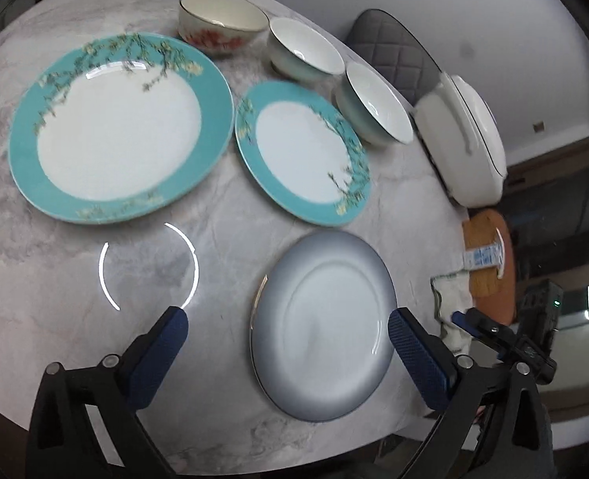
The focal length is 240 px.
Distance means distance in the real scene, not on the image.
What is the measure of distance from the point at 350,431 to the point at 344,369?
10.5 cm

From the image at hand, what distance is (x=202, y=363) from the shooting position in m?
0.182

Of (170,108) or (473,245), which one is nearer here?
(170,108)

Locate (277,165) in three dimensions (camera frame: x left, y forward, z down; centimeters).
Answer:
(2.0, 26.9, -8.5)

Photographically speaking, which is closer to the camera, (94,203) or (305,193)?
(94,203)

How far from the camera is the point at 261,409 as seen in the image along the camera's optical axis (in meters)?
0.199

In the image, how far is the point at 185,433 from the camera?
0.153 m

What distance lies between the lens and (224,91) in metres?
0.213

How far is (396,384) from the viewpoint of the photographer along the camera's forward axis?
312 millimetres

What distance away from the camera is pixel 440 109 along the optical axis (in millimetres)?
441

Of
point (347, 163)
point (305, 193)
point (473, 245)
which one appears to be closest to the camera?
point (305, 193)

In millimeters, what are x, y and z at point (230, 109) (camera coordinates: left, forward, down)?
(63, 213, -130)

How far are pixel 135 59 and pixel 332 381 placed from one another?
0.450m

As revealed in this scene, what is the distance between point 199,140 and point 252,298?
0.534ft

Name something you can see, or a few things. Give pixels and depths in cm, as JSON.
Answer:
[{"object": "pale marbled stone table", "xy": [232, 208], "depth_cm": 22.9}, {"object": "long white lidded casserole dish", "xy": [466, 142], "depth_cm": 41.8}]

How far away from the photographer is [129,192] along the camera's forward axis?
0.576 ft

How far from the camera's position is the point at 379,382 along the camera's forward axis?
292 millimetres

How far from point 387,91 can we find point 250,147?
31.4 centimetres
